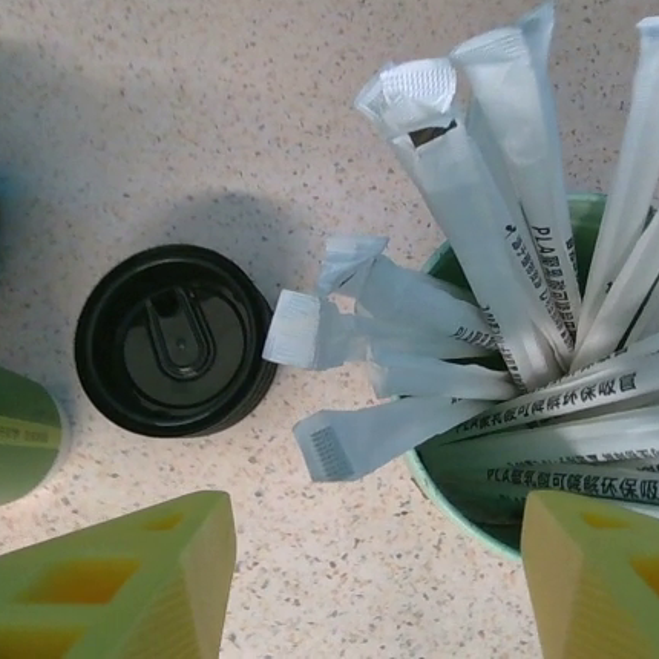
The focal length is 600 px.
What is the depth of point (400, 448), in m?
0.135
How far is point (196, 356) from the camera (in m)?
0.287
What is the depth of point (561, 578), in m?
0.076
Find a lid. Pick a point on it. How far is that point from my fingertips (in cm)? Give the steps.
Where the fingertips would meet: pixel (377, 520), depth ≈ 9.3 cm
Lid: pixel (170, 342), depth ≈ 29.0 cm
Ahead = object depth - fingertip depth = 29.0 - 9.3 = 19.7 cm
Right of the fingertips ≈ -9.7 cm
Down from the fingertips ≈ -1.3 cm
Straight-line distance = sqrt(ahead^2 + right^2 + down^2) = sqrt(19.7^2 + (-9.7)^2 + (-1.3)^2) = 22.0 cm
